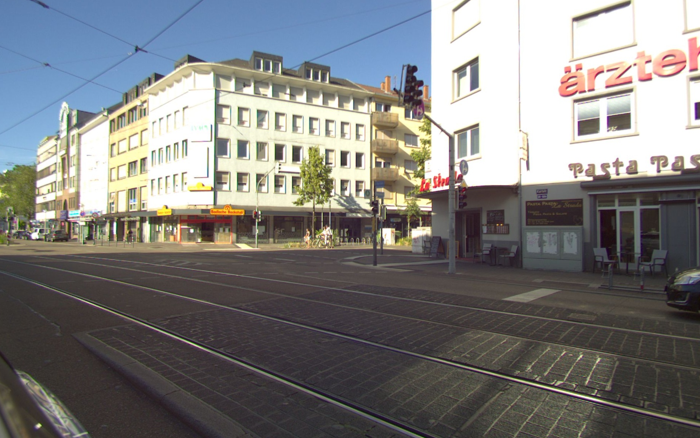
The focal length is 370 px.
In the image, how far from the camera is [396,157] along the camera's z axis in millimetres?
42954

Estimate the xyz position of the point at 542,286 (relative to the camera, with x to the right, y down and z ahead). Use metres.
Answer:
(5.57, 1.91, 10.85)

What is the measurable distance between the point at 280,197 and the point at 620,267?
94.1ft

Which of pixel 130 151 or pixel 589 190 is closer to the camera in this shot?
pixel 589 190

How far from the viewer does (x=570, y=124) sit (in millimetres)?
14297

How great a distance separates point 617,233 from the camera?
13.2 metres

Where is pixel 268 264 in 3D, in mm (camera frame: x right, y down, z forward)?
(-3472, 1890, 15684)

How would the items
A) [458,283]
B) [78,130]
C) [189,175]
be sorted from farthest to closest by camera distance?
[78,130], [189,175], [458,283]

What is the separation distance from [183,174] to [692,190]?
35.8 metres

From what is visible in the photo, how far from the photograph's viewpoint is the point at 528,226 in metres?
14.6

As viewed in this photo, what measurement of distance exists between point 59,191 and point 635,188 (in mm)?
81193

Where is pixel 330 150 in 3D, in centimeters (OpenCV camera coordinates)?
(-209, -708, 3927)

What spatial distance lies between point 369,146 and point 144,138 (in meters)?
25.6

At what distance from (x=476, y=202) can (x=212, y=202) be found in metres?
24.9

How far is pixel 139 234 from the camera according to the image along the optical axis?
42.0 meters

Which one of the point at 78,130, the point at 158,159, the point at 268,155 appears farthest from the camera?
the point at 78,130

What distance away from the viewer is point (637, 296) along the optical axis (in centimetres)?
946

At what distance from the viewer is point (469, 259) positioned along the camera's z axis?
17660 millimetres

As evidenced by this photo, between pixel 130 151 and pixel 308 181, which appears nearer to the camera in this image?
pixel 308 181

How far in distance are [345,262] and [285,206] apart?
2047 cm

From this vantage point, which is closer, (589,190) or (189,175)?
(589,190)

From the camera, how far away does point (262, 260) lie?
59.2ft

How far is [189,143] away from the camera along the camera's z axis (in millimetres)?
34264
